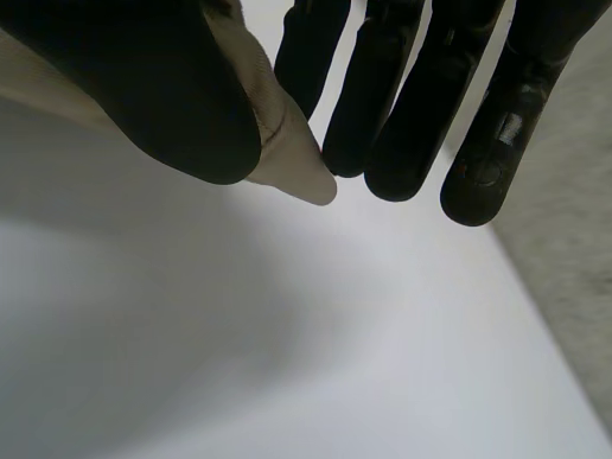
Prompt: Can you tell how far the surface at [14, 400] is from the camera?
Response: Depth: 4.7 inches.

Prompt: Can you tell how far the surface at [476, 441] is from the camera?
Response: Depth: 10.0 inches.

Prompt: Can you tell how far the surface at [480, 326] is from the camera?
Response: Depth: 13.6 inches.

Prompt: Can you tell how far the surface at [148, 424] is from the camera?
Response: Depth: 5.4 inches.

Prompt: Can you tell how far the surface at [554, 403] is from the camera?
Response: Depth: 14.9 inches.

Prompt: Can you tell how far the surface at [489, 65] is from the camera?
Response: Depth: 21.0 inches.

